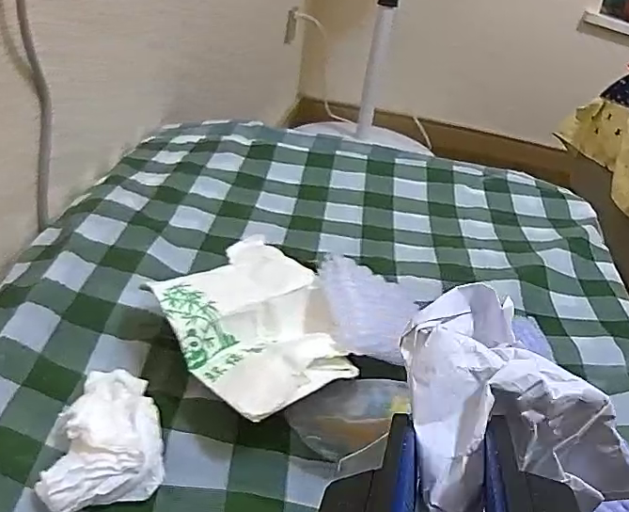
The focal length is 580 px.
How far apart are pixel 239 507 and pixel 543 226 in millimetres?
396

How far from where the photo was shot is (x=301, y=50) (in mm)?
1490

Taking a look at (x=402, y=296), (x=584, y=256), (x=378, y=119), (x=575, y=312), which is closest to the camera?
(x=402, y=296)

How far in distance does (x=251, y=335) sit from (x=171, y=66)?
1.518 feet

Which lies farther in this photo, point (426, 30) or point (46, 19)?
point (426, 30)

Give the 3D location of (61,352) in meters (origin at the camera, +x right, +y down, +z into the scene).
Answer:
(-0.143, 0.050, 0.299)

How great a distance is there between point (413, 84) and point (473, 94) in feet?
0.568

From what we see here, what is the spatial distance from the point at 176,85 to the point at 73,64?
0.259 metres

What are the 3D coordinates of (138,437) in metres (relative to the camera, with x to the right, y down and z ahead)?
(-0.080, 0.076, 0.238)

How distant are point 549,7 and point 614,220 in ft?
2.564

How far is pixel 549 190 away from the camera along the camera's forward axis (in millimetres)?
565

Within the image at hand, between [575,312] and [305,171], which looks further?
[305,171]

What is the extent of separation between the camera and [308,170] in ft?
1.843

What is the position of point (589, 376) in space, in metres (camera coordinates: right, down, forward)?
(0.172, 0.077, 0.330)

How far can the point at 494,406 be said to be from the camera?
114 millimetres

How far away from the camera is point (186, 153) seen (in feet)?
1.844

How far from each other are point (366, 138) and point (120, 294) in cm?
114.2

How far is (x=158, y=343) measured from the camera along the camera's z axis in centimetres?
32.6

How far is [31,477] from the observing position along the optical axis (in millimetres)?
226

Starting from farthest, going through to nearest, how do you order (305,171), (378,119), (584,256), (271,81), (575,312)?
1. (378,119)
2. (271,81)
3. (305,171)
4. (584,256)
5. (575,312)

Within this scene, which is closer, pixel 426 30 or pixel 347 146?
pixel 347 146

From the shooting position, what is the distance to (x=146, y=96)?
23.55 inches

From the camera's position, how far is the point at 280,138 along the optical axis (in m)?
0.601
